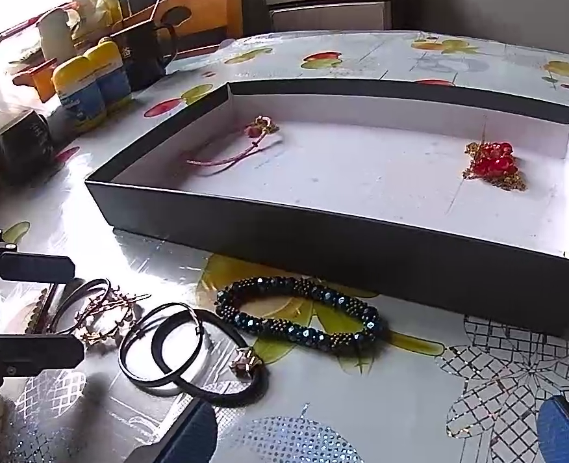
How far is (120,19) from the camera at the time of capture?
99.1cm

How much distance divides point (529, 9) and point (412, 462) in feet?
4.777

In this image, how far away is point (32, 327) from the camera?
210 mm

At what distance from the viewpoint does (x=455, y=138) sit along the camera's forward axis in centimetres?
26.8

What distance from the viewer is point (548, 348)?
0.128 m

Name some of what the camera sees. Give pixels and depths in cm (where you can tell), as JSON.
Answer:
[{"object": "black shallow box", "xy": [353, 244], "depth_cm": 16.0}, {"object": "pink cord bracelet", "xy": [242, 147]}, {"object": "dark beaded bracelet", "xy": [301, 316]}, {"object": "black hair tie", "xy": [210, 355]}, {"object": "wooden chair", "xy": [210, 10], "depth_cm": 81.8}]

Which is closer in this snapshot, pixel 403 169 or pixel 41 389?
pixel 41 389

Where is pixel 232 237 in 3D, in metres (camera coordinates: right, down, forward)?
(-0.026, 0.002, 0.202)

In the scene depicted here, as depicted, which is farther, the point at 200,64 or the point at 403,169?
the point at 200,64

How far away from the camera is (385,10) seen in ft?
3.297

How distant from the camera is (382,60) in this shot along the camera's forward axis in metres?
0.479

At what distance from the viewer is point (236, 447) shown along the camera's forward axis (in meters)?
0.130

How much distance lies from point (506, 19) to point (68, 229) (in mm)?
1410

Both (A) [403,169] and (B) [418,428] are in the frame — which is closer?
(B) [418,428]

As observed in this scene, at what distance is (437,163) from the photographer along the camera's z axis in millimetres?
243

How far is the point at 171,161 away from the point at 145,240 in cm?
9.2

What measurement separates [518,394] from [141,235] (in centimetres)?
23.5

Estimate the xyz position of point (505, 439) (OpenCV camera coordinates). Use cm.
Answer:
(7.2, 6.9, 10.6)
